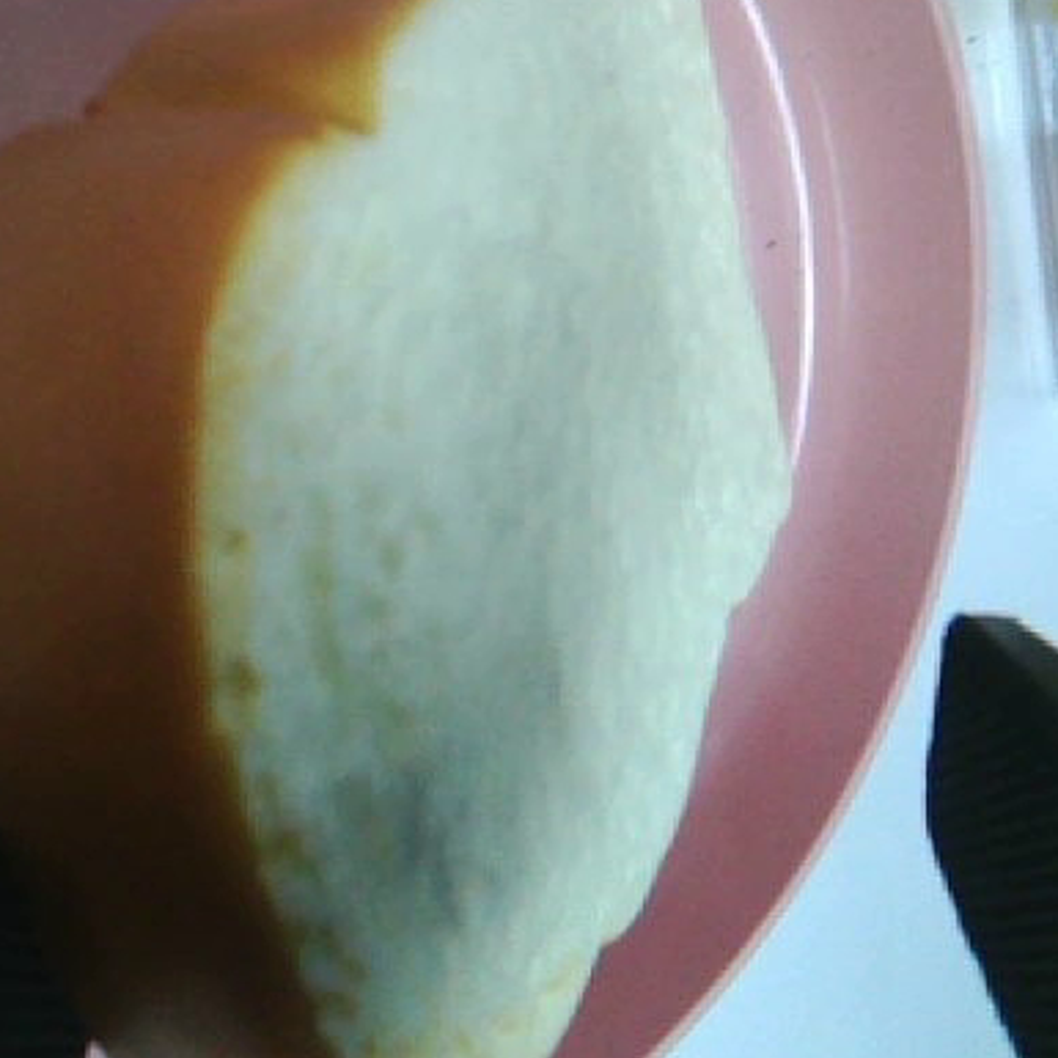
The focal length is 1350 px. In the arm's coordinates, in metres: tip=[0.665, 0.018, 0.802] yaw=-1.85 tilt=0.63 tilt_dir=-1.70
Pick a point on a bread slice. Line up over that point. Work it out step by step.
Bread slice: pixel (372, 798)
Where the gripper would land: (229, 491)
Gap right in the image ~ -0.030 m, ignoring height (the point only appears right of the landing spot because of the viewpoint)
Gap up in the image ~ 0.015 m, ignoring height (the point only appears below the landing spot because of the viewpoint)
Image right, in the arm's axes = (cos(yaw), sin(yaw)) = (cos(-1.85), sin(-1.85)) = (-0.276, -0.961)
Image up, in the arm's axes = (-sin(yaw), cos(yaw)) = (0.961, -0.276)
Move = gap right * image right + gap up * image up = -0.030 * (-0.276, -0.961) + 0.015 * (0.961, -0.276) = (0.023, 0.025) m
Target = tip + move = (0.665, 0.018) + (0.023, 0.025) = (0.688, 0.043) m
Length of the move = sqrt(0.023**2 + 0.025**2) = 0.034 m
Lined up before the move (within 0.02 m)? 0.034 >= 0.02, so no
